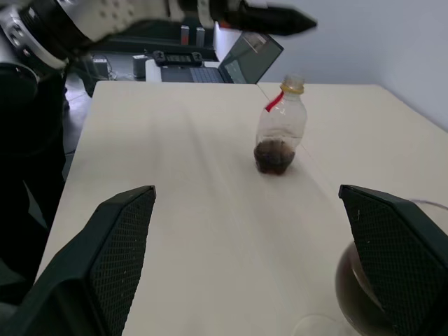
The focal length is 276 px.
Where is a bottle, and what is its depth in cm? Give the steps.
Pixel: (280, 133)
Edges: (259, 120), (304, 129)
Size in pixels = sqrt((304 - 259)^2 + (129 - 120)^2) = 46 px
True size: about 6.6 cm
Distance = focal length * true size / size in pixels = 276 * 6.6 / 46 = 39.6 cm
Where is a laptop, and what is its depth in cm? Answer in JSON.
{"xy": [239, 60], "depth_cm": 101.1}
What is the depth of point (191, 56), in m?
1.10
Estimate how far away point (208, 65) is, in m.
1.14
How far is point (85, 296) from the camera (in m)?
0.06
